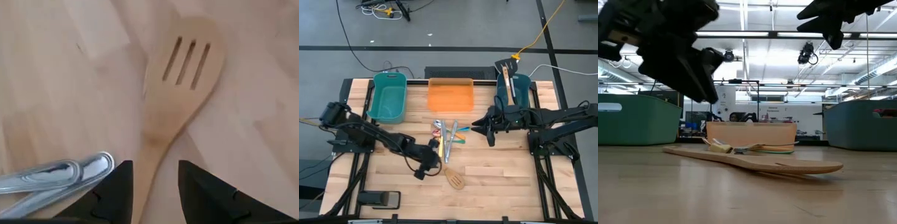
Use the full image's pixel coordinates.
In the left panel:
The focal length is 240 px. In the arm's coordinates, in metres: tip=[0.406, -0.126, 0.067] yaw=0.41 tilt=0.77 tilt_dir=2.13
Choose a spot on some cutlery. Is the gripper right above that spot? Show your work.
Cutlery: pixel (7, 184)
Spot straight below the gripper: (163, 195)
Error right in the image ≈ -0.114 m
Error up in the image ≈ 0.008 m
Image right, in the arm's axes = (cos(yaw), sin(yaw)) = (cos(0.41), sin(0.41)) = (0.917, 0.399)
Image up, in the arm's axes = (-sin(yaw), cos(yaw)) = (-0.399, 0.917)
Move = error right · image right + error up · image up = -0.114 · (0.917, 0.399) + 0.008 · (-0.399, 0.917) = (-0.108, -0.038) m
Target = tip + move = (0.406, -0.126) + (-0.108, -0.038) = (0.298, -0.164) m
Distance to move = √((-0.108)² + (-0.038)²) = 0.114 m
Lined up (within 0.02 m)? 0.114 ≥ 0.02, so no
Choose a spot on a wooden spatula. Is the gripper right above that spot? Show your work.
Wooden spatula: pixel (173, 84)
Spot straight below the gripper: (163, 195)
Error right in the image ≈ 0.014 m
Error up in the image ≈ 0.090 m
Image right, in the arm's axes = (cos(yaw), sin(yaw)) = (cos(0.41), sin(0.41)) = (0.917, 0.399)
Image up, in the arm's axes = (-sin(yaw), cos(yaw)) = (-0.399, 0.917)
Move = error right · image right + error up · image up = 0.014 · (0.917, 0.399) + 0.090 · (-0.399, 0.917) = (-0.023, 0.088) m
Target = tip + move = (0.406, -0.126) + (-0.023, 0.088) = (0.383, -0.038) m
Distance to move = √((-0.023)² + 0.088²) = 0.091 m
Lined up (within 0.02 m)? 0.091 ≥ 0.02, so no
